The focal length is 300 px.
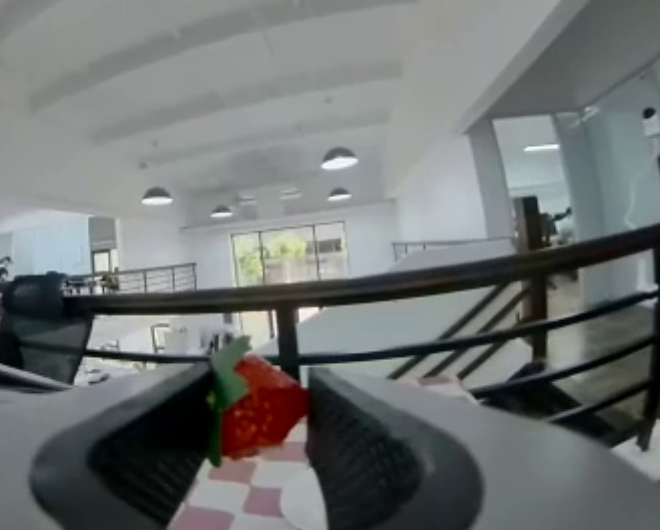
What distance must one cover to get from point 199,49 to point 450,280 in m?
3.803

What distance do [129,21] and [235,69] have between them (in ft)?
5.132

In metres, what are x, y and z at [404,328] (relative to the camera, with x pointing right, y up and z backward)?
(0.521, -0.444, -2.173)

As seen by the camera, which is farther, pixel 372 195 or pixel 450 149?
pixel 372 195

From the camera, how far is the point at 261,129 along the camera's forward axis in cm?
503.8

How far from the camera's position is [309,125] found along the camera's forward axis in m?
5.211

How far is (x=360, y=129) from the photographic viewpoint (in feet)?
18.304

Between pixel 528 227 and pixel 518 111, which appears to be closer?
pixel 528 227

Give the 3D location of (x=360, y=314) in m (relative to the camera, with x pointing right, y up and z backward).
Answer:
(0.208, -0.336, -2.122)

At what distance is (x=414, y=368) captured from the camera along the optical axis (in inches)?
87.71

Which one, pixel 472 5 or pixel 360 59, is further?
pixel 360 59

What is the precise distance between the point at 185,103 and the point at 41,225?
15.952ft

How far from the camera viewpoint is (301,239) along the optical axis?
7183mm

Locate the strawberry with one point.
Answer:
(255, 402)

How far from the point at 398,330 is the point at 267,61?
3573 millimetres

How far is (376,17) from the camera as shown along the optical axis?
113.81 inches

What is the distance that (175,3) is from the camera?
207.4 centimetres

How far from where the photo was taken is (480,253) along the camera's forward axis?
248.6cm
